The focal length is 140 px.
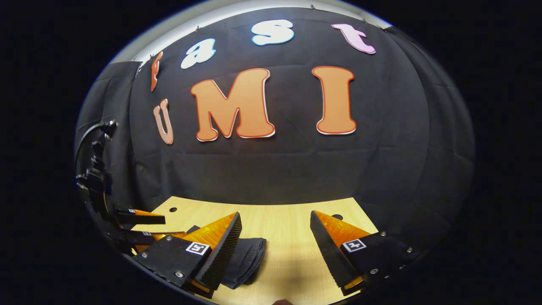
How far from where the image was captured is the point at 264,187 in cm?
61.9

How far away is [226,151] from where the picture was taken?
21.99 inches

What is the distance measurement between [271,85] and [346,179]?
568 mm

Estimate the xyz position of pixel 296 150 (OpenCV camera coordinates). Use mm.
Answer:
(99, -25, 523)

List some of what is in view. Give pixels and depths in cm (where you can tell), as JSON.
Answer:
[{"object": "stand", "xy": [95, 173]}, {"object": "folded jeans", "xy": [247, 258]}, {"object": "table", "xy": [288, 220], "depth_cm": 53.3}]

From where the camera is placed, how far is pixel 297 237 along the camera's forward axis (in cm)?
42.4

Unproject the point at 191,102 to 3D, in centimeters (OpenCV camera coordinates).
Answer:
(-35.7, -27.1, 48.0)

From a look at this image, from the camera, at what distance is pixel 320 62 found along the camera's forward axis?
360 millimetres

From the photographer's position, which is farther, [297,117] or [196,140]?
[196,140]

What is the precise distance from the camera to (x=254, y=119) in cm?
48.6

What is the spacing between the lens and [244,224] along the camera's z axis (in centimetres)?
51.8

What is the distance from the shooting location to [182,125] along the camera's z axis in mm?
534

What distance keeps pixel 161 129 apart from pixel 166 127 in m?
0.048

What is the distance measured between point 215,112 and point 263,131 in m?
0.216

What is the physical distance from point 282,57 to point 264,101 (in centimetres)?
21.8

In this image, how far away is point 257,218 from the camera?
1.841ft

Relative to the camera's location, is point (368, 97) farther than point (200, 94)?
No

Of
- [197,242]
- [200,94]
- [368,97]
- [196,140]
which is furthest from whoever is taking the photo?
[196,140]
